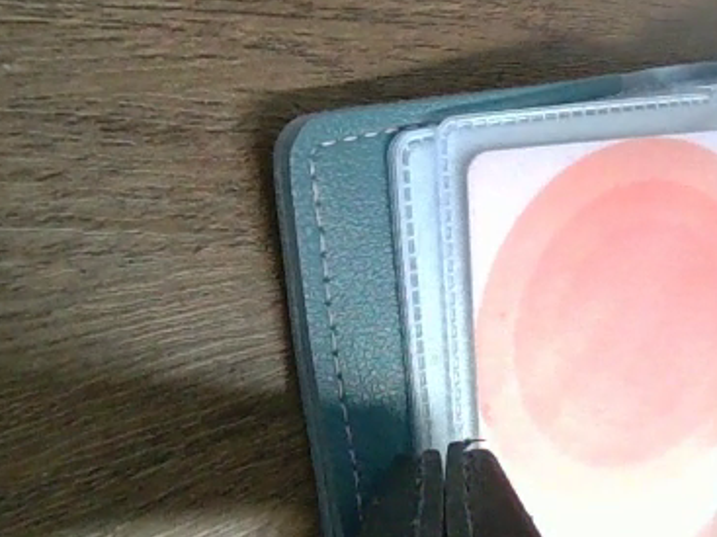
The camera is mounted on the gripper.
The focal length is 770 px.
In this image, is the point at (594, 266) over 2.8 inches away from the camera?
yes

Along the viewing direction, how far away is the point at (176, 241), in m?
0.080

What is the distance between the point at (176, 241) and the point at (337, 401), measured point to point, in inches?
1.0

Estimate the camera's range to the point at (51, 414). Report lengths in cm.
7.4

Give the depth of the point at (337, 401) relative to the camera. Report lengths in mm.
90

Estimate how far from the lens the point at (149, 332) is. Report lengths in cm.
7.9

